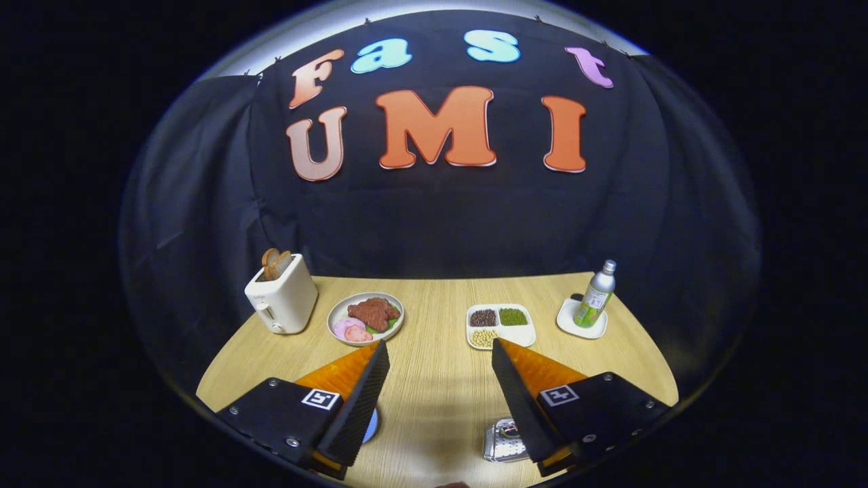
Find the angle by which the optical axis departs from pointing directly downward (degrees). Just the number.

67

